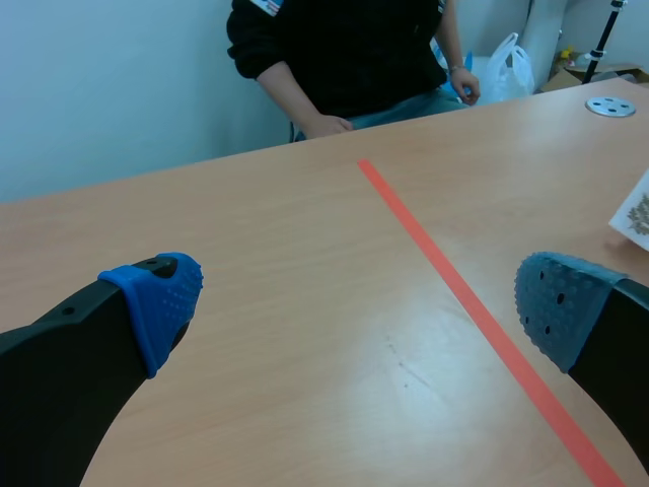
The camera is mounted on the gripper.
shallower of the spot at pixel [465, 416] and the metal disc at pixel [610, 107]: The spot at pixel [465, 416].
distance between the spot at pixel [125, 98] and the metal disc at pixel [610, 107]: 1006 mm.
the spot at pixel [332, 325] distance from viewpoint: 398 mm.
